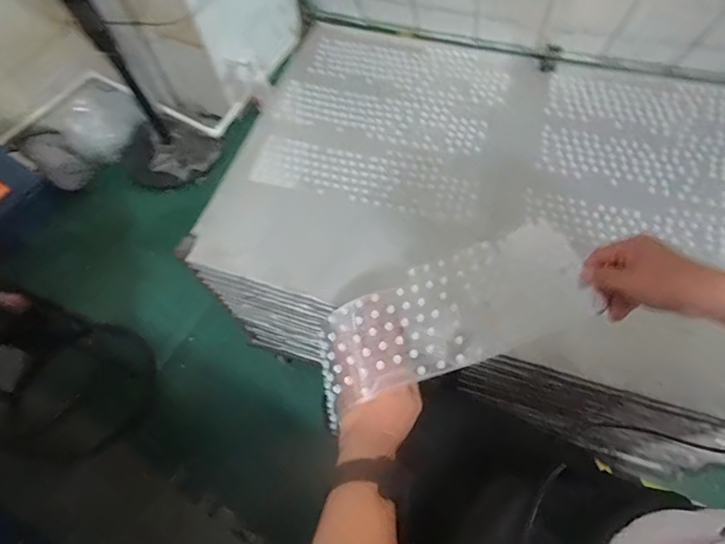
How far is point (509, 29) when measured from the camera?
2.635ft

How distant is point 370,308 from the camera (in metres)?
0.486

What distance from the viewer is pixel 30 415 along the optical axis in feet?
3.396

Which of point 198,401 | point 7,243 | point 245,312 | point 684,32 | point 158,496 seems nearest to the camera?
point 684,32

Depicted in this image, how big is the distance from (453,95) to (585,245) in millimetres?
389

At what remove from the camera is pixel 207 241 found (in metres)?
0.759

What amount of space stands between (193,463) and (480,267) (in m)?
0.926

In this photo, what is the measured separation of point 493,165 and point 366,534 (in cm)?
62.3

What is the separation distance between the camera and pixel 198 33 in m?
1.342

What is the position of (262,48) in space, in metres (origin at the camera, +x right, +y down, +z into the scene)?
(-0.332, -0.748, 1.479)

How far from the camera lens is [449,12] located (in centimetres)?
79.8

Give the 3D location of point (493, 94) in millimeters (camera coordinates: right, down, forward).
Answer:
(255, -345, 844)

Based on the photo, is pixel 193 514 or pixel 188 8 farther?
pixel 188 8

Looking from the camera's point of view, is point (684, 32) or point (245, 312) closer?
point (684, 32)

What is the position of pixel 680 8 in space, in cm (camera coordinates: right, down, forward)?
(46.3, -38.2, 62.1)

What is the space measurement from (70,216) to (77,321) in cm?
56.9

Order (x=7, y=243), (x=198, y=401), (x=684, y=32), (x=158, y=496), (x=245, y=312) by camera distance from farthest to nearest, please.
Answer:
1. (x=7, y=243)
2. (x=198, y=401)
3. (x=158, y=496)
4. (x=245, y=312)
5. (x=684, y=32)

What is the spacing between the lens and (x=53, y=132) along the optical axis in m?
1.506

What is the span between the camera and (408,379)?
0.447 meters

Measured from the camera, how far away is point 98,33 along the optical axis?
1.146 metres

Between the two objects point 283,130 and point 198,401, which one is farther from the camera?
point 198,401

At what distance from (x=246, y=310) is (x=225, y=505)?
0.520 metres

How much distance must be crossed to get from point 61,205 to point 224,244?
1062 millimetres
